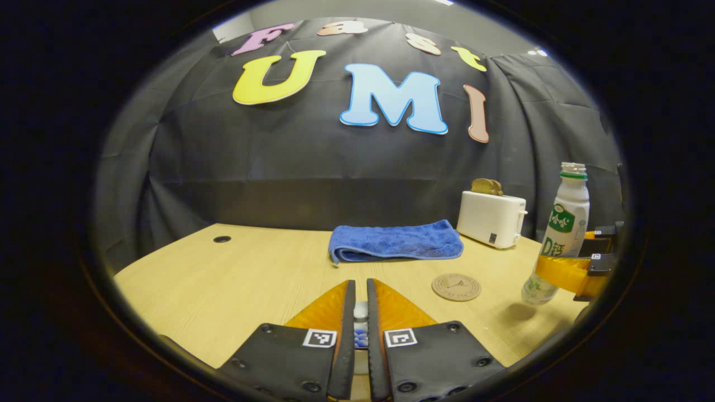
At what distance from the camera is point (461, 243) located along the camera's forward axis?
425 mm

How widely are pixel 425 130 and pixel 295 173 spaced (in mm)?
488

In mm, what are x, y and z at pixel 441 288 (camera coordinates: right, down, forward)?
(142, 168, 268)

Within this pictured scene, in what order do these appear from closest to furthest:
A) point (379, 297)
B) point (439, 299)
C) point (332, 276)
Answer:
1. point (379, 297)
2. point (439, 299)
3. point (332, 276)

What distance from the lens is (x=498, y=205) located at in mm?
422

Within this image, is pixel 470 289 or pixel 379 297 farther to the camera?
pixel 470 289

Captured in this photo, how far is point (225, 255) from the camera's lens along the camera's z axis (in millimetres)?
341

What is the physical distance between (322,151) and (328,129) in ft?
0.280

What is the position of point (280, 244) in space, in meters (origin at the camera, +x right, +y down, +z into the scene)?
(-0.233, 0.129, 0.472)

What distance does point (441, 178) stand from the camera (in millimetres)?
630

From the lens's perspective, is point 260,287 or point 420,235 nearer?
point 260,287

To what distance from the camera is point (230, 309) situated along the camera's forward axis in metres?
0.170

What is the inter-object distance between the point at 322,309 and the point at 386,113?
2.092ft

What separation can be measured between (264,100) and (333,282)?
2.216ft

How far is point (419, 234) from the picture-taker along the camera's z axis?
50.6cm

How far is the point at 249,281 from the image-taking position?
26.3 centimetres

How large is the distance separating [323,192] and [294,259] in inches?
10.95

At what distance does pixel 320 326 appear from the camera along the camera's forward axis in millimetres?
69

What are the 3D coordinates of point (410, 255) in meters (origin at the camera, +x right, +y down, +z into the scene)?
(0.116, 0.136, 0.406)

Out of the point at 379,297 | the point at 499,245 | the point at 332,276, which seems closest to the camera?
the point at 379,297

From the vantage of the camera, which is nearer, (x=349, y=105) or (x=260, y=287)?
(x=260, y=287)

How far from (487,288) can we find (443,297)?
103mm

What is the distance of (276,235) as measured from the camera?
21.64 inches
